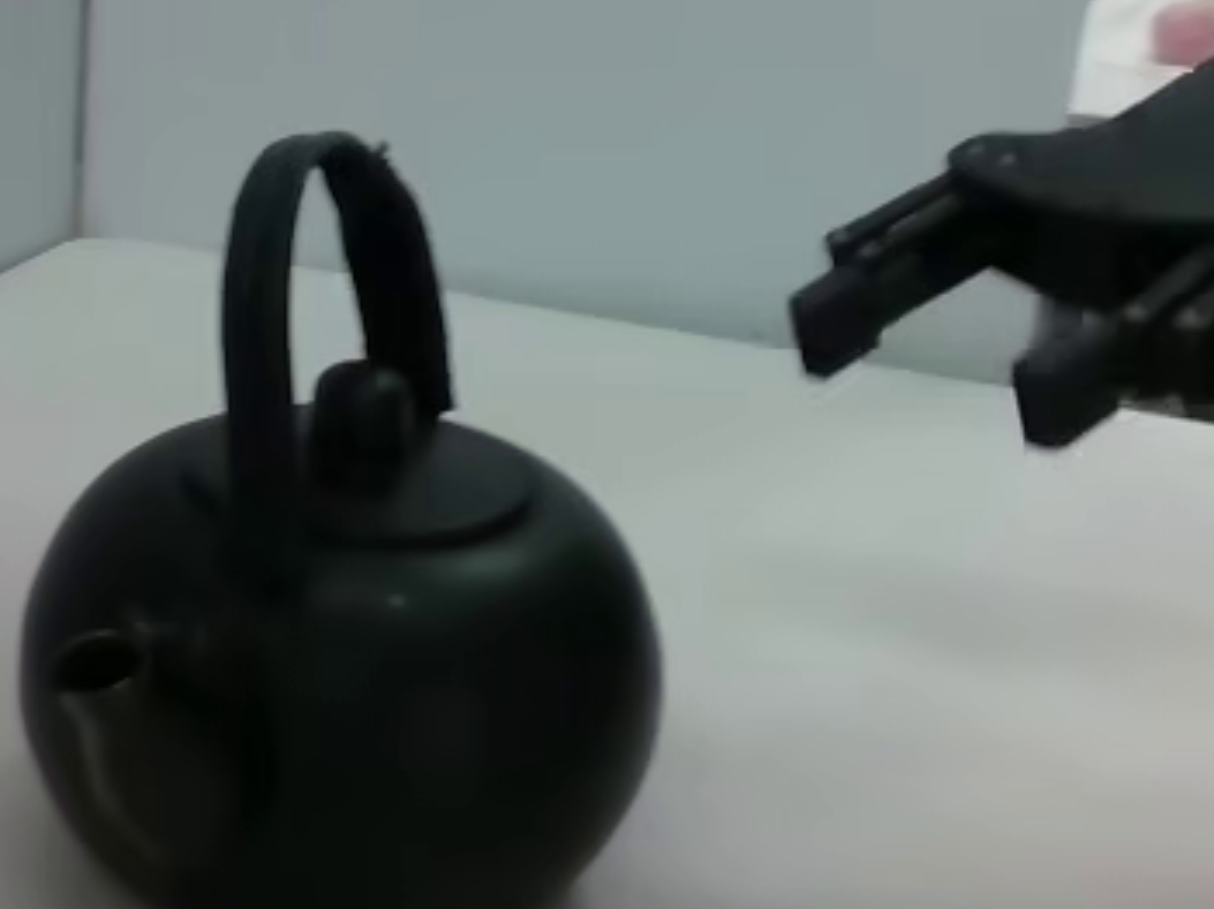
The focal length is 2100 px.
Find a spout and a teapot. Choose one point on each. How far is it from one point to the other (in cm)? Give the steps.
Spout: pixel (160, 775), depth ≈ 36.1 cm
Teapot: pixel (344, 672), depth ≈ 38.3 cm
Gap in the image plane ≈ 3.3 cm
Depth gap = 38.3 − 36.1 = 2.2 cm
Straight-line distance = √(gap in the image plane² + depth gap²) = √(3.3² + 2.2²) = 4.0 cm
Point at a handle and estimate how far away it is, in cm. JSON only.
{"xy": [385, 229], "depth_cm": 45.6}
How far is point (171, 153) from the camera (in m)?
0.889
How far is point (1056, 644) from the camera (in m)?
0.583
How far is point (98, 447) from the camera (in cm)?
67.0
